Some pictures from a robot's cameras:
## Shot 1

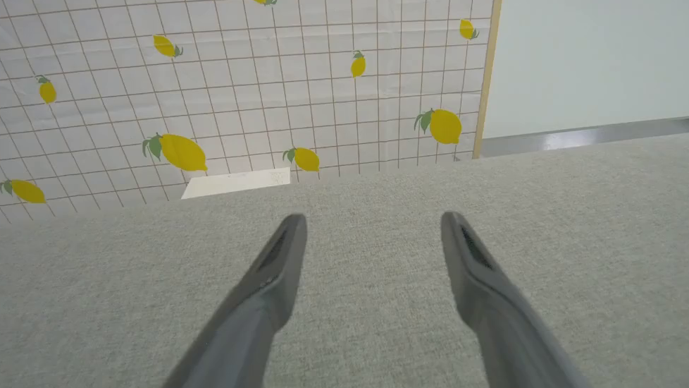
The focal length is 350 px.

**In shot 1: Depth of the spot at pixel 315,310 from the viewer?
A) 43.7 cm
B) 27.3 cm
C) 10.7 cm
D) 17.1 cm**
D) 17.1 cm

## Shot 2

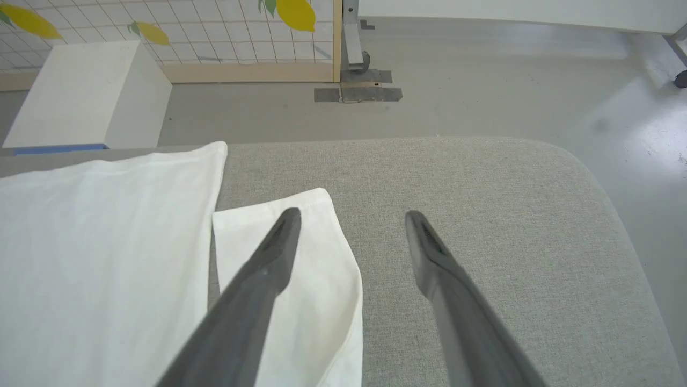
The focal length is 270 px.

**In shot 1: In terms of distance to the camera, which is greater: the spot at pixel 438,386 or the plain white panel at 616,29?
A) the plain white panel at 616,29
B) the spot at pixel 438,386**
A) the plain white panel at 616,29

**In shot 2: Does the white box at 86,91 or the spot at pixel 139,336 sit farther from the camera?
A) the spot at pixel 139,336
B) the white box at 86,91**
B) the white box at 86,91

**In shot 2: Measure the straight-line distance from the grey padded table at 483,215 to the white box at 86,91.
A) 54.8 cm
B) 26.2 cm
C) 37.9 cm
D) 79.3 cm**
D) 79.3 cm

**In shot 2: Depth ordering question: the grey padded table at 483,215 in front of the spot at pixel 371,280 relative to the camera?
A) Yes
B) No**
B) No

